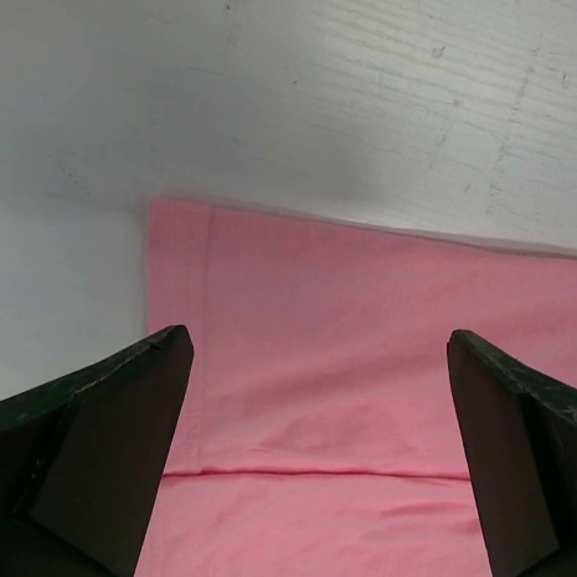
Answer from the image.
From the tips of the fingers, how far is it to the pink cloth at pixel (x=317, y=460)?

about 130 mm

